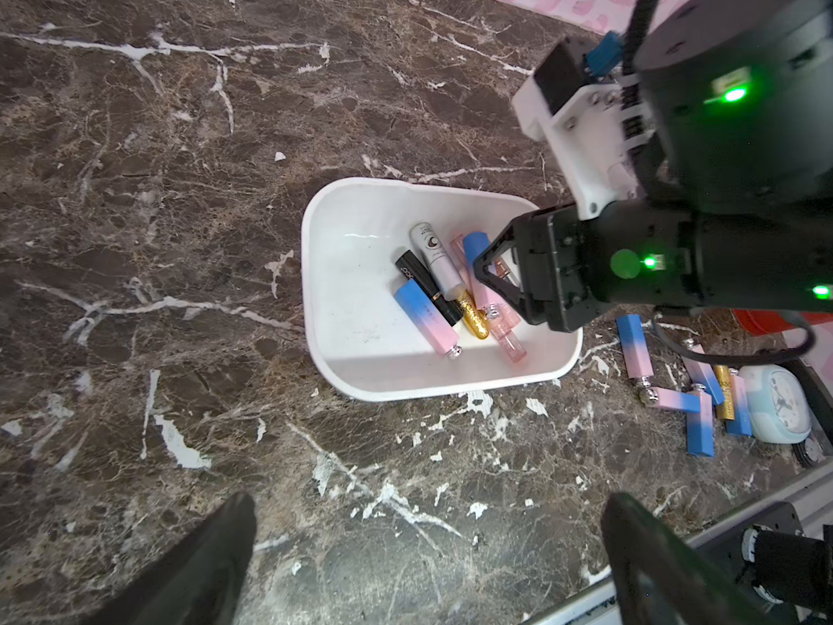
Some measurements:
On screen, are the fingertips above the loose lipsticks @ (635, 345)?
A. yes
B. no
B

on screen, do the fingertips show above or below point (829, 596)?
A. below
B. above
B

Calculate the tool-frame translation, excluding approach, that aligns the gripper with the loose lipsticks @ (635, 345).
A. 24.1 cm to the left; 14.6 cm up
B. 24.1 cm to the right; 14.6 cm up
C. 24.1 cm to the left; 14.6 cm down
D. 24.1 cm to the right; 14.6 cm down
D

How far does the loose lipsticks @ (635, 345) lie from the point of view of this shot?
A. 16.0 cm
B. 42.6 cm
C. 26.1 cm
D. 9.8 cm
B

